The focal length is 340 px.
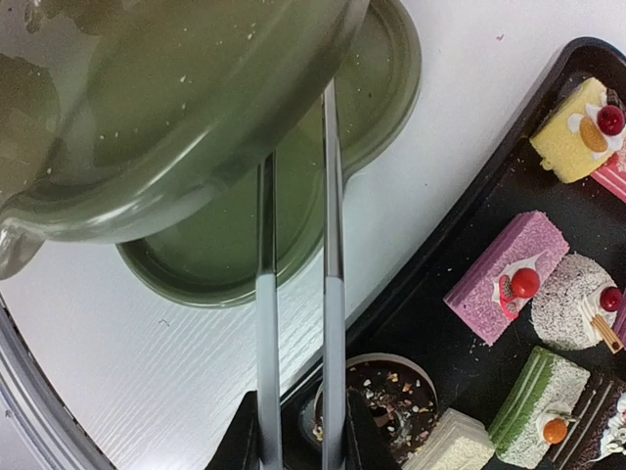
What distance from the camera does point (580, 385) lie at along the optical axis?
0.12m

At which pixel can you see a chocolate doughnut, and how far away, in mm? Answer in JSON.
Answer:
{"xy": [396, 397], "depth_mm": 149}

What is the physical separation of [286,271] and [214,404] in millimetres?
110

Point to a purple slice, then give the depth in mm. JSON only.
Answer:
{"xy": [509, 275], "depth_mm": 135}

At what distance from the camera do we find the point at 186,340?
0.21 meters

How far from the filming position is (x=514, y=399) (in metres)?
0.15

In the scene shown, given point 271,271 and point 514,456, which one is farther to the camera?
point 514,456

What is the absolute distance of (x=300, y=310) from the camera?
194 mm

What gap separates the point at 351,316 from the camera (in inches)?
7.34

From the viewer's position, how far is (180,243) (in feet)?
0.67

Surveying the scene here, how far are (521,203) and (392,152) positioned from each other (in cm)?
8.2

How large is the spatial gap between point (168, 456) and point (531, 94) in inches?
14.50

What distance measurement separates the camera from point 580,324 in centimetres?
13.2

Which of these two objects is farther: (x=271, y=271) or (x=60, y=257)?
(x=60, y=257)

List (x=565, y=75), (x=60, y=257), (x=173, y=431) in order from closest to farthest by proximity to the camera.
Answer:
(x=565, y=75) < (x=173, y=431) < (x=60, y=257)

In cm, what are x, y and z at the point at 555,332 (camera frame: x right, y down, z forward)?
(13.5, 5.3, 14.3)

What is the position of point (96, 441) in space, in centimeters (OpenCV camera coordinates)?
(-19.7, 19.3, 23.2)

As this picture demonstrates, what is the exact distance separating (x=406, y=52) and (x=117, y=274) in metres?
0.25

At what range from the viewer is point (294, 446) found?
0.593 feet

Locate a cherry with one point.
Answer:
[610,120]
